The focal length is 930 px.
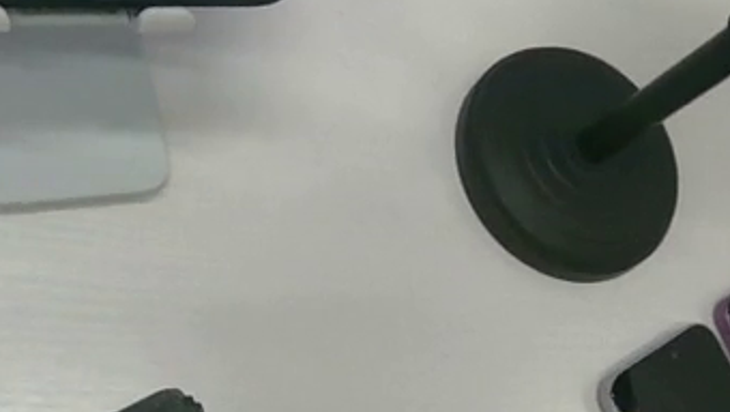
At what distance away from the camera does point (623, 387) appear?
0.383 m

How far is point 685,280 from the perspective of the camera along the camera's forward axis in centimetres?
42.9

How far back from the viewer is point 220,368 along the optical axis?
13.37 inches

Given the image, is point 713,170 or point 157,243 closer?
point 157,243

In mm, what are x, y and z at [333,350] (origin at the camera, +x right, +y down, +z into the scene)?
(-11, 56, 356)

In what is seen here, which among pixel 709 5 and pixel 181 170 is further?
pixel 709 5

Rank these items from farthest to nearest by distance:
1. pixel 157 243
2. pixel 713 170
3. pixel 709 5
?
pixel 709 5
pixel 713 170
pixel 157 243

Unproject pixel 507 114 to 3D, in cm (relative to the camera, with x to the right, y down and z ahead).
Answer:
(6.3, -3.9, 40.7)

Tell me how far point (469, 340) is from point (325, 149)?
0.319ft

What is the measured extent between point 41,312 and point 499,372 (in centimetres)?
17.3

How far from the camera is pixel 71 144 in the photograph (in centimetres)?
34.8

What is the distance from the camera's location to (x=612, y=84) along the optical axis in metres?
0.433

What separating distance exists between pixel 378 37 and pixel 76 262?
162mm

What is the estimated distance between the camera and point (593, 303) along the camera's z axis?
1.330 ft

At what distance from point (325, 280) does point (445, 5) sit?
15.0cm

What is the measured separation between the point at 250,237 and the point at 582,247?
0.465ft

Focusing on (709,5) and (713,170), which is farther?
(709,5)

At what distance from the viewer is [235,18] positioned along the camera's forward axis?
39.7cm

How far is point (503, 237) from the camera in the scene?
0.397 meters

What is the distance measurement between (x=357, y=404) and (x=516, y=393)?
70 mm

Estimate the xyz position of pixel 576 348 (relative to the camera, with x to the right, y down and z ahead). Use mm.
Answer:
(92, 62, 393)

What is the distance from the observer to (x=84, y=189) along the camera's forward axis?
34.3 centimetres

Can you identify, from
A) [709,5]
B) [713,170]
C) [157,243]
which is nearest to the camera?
[157,243]
